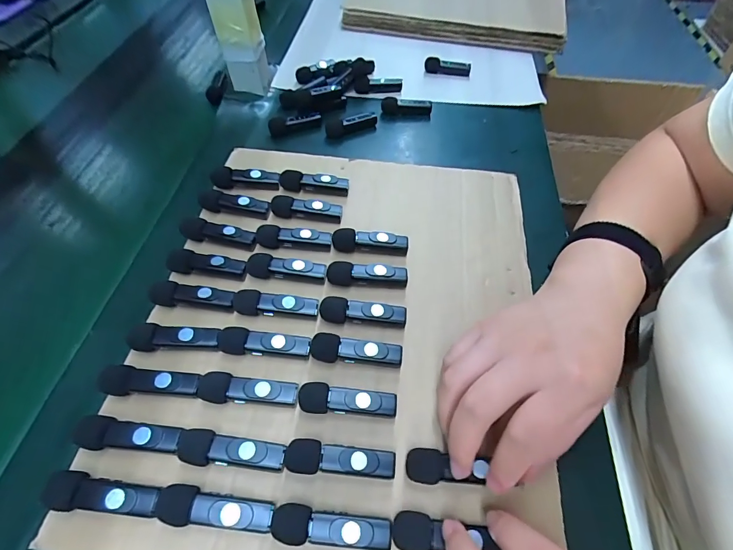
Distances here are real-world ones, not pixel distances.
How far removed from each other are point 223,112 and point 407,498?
1.527 ft

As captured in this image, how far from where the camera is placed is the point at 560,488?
0.753 ft

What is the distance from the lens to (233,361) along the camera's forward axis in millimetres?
270

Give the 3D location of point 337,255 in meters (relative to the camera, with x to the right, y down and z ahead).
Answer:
(-0.025, -0.017, 0.330)

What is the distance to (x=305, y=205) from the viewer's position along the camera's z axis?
0.341 m

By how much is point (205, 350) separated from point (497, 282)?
0.235 meters

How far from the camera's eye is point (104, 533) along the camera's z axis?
215mm

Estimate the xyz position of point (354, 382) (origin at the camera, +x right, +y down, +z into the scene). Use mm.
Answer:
(-8, 76, 268)

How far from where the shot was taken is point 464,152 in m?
0.458

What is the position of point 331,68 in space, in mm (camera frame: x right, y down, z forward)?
(-49, -285, 524)

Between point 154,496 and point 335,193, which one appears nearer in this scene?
point 154,496

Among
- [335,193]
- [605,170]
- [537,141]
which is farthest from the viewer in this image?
[605,170]

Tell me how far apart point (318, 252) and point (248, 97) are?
285 mm

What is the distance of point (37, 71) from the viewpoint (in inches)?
23.68

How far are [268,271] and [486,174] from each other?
0.787 feet

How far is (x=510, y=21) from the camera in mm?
1069

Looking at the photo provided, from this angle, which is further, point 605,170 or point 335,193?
point 605,170

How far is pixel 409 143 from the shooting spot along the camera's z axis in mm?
457

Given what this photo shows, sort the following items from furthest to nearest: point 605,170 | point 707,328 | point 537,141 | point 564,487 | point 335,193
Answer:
point 605,170 → point 537,141 → point 335,193 → point 564,487 → point 707,328

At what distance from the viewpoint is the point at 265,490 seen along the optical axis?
0.747 ft

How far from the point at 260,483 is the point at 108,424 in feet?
0.332

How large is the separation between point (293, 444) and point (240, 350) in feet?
0.253

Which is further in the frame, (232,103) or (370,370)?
(232,103)
